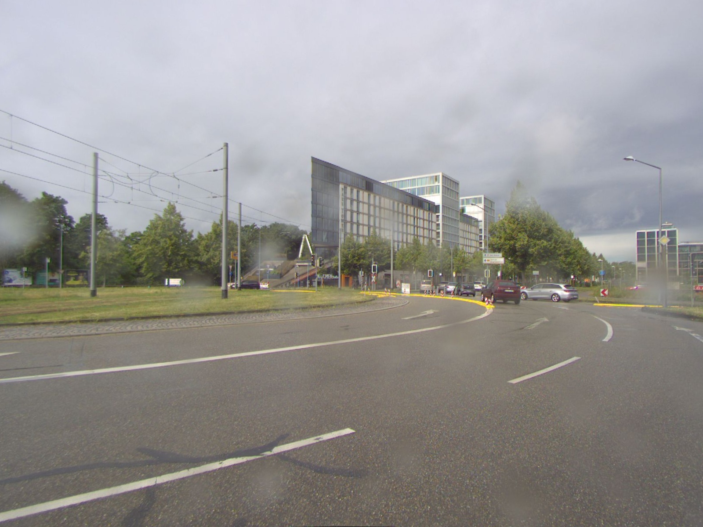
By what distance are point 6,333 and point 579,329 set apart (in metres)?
14.2

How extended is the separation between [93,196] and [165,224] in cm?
4351

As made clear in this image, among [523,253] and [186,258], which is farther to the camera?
[186,258]

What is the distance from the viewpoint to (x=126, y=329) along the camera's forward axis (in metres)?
10.5

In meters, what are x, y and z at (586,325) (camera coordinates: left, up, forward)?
(-6.99, -1.78, 12.87)

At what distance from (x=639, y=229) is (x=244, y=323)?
75.3ft

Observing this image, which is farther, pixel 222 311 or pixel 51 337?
pixel 222 311

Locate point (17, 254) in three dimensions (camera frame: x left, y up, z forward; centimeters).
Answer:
(5458, 144, 7059)

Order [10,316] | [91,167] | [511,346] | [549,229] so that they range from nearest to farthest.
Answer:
[511,346]
[10,316]
[91,167]
[549,229]

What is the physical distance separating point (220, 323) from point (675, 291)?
135 ft

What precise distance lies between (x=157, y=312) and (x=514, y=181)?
190ft

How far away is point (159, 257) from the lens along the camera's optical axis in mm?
67644

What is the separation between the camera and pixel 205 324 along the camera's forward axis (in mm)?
11540

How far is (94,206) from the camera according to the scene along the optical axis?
26896mm

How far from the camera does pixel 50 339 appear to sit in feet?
29.3

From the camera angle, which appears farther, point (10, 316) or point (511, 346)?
point (10, 316)

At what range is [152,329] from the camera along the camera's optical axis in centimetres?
1059

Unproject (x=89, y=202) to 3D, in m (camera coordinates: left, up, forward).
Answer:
(16.12, 3.60, 26.65)

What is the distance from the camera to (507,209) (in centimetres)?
5985

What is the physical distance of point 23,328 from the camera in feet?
33.1

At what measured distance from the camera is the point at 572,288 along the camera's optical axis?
32218 mm

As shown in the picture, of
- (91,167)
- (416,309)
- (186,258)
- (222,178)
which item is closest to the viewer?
(222,178)

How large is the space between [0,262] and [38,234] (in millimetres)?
7206
